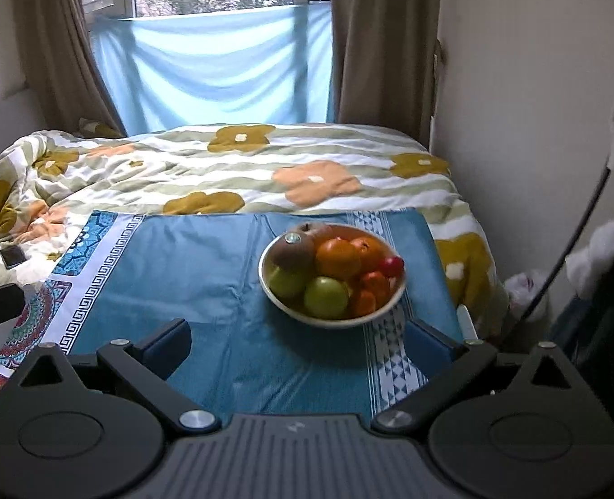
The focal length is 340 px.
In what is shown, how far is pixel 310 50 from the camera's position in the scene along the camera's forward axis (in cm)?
152.8

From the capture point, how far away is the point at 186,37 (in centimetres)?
141.7

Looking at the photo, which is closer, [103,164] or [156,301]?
[156,301]

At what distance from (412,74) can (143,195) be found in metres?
1.330

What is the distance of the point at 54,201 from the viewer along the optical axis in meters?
1.021

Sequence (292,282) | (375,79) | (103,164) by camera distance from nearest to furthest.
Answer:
1. (292,282)
2. (103,164)
3. (375,79)

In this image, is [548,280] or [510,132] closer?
[548,280]

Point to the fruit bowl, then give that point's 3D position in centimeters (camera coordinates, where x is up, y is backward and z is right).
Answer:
(341, 284), at (-4.2, -40.5, 4.2)

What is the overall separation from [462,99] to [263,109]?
3.380 feet

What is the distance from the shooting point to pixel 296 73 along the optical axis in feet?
5.259

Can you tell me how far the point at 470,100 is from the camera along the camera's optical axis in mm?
1145

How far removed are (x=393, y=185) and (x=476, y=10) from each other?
0.809 metres

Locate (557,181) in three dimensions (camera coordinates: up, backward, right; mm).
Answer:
(184, -728, 698)

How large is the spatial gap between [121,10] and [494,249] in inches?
83.40

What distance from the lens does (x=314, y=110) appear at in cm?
174.1

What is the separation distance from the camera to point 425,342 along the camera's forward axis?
0.367 feet

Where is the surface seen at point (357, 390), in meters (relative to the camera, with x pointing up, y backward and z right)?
(-0.158, -0.353, 0.058)

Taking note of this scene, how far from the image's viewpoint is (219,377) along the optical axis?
36.0 centimetres
